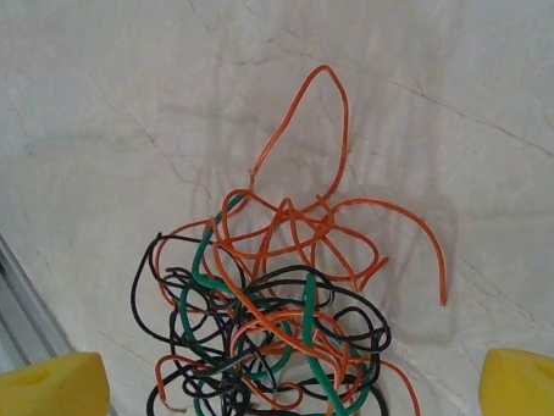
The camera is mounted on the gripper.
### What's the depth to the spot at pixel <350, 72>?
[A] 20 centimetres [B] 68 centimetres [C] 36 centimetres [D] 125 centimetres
A

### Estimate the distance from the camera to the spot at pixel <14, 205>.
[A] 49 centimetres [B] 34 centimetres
B

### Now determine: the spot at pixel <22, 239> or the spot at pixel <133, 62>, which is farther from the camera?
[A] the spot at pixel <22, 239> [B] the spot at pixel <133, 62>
A

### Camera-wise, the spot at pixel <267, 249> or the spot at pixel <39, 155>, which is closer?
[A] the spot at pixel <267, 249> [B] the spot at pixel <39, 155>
A

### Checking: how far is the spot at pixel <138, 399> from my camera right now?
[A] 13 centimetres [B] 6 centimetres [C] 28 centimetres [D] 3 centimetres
C

